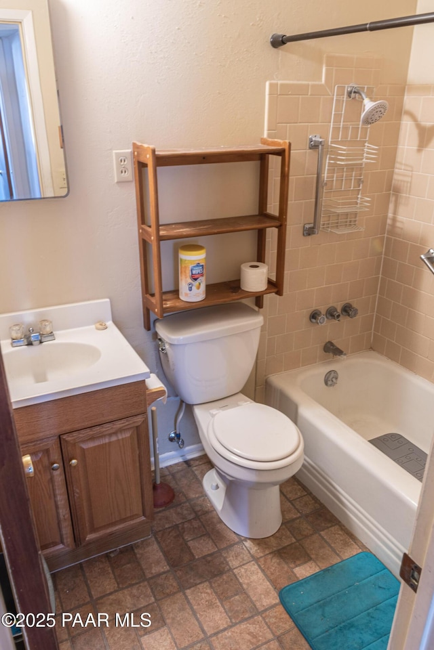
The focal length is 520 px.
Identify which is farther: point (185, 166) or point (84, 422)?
point (185, 166)

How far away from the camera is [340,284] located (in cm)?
256

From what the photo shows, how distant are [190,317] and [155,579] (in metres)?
1.00

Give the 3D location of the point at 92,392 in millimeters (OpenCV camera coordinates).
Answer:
(-397, 215, 1657)

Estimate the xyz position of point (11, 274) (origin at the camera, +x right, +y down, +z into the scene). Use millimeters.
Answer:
(-729, -180, 1846)

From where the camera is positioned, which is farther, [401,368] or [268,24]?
[401,368]

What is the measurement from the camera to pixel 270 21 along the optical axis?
6.44 feet

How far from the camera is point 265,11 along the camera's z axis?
1.94 metres

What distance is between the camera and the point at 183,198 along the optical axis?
2.06 m

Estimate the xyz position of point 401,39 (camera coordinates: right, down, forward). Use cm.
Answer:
(80, -123, 224)

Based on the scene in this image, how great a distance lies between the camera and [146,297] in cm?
205

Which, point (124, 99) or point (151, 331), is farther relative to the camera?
point (151, 331)

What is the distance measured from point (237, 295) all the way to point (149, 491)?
2.73ft

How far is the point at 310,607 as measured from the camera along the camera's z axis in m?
1.78

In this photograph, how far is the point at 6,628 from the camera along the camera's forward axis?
0.65 m

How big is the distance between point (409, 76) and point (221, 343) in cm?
146

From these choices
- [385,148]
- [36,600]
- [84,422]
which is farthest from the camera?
[385,148]

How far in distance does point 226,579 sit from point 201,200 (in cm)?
145

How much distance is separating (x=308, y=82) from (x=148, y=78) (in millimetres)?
689

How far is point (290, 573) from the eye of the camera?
191cm

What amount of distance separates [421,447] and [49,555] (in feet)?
5.62

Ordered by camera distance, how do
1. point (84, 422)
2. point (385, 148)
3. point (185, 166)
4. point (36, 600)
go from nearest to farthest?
point (36, 600), point (84, 422), point (185, 166), point (385, 148)

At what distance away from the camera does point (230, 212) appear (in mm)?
2180
